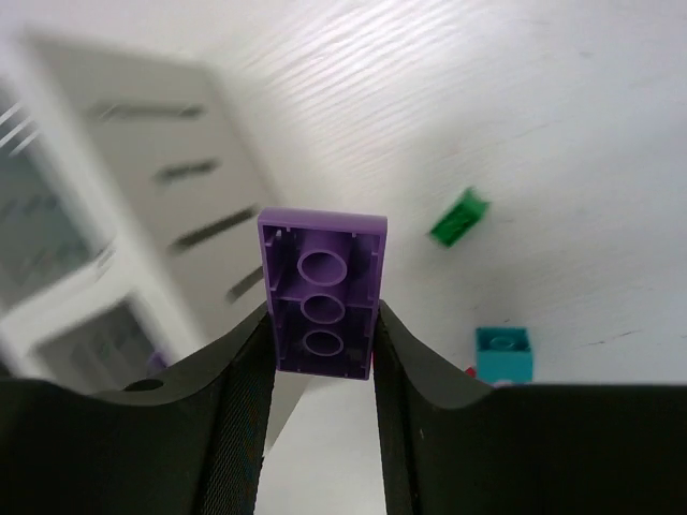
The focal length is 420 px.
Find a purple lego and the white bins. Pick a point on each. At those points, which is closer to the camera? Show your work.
Purple lego: pixel (323, 290), depth ≈ 12.0 cm
White bins: pixel (129, 215), depth ≈ 16.3 cm
Comparison: 12.0 < 16.3
Closer: purple lego
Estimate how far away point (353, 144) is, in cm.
25.4
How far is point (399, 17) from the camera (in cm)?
22.6
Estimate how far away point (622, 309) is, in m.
0.244
